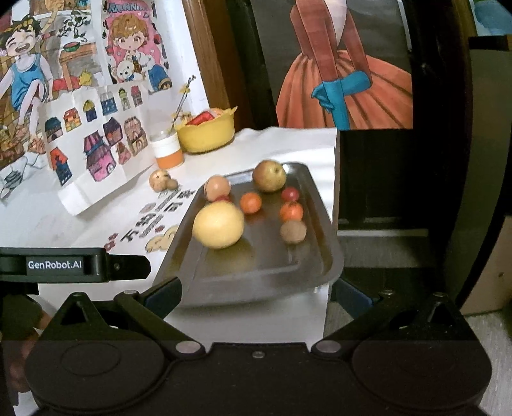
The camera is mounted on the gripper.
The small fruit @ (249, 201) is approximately 0.032 m in width.
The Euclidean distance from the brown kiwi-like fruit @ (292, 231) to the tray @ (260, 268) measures 0.053 m.
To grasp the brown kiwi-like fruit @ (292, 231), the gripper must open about 0.030 m.
